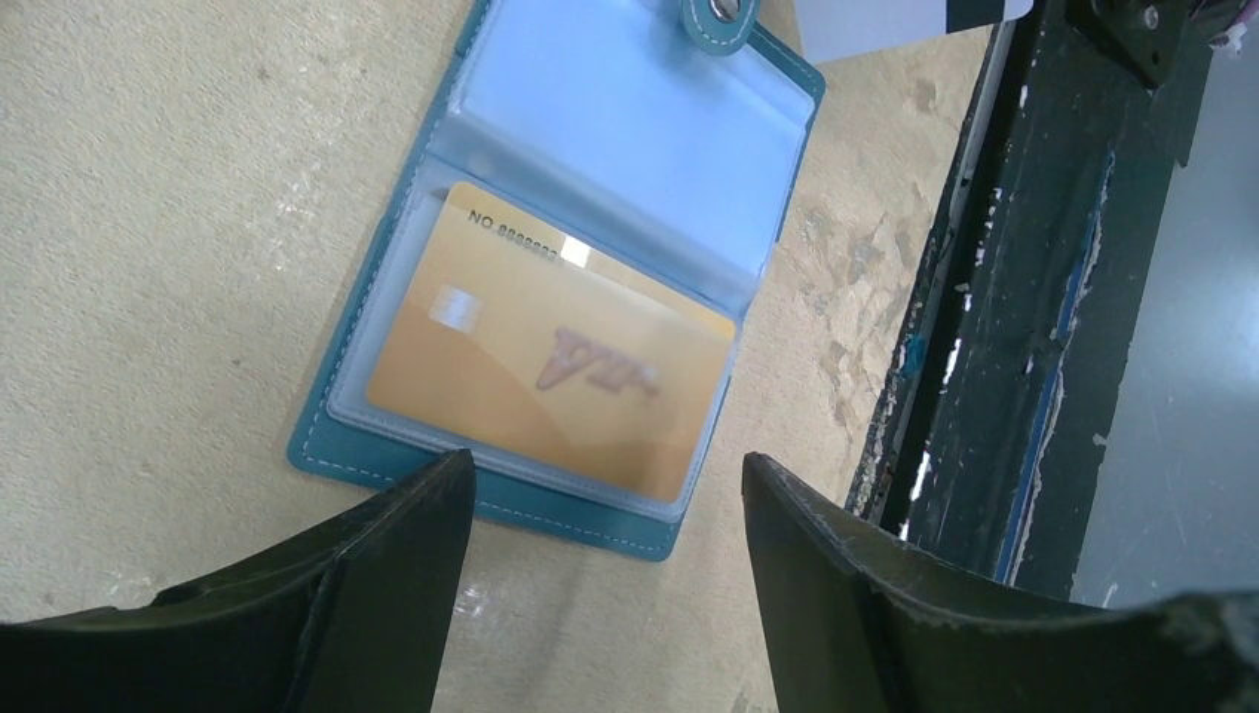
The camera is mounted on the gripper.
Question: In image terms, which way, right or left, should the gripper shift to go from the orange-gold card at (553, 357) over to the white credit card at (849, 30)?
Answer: Right

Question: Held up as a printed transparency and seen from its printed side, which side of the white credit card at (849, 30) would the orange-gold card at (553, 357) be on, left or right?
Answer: Left

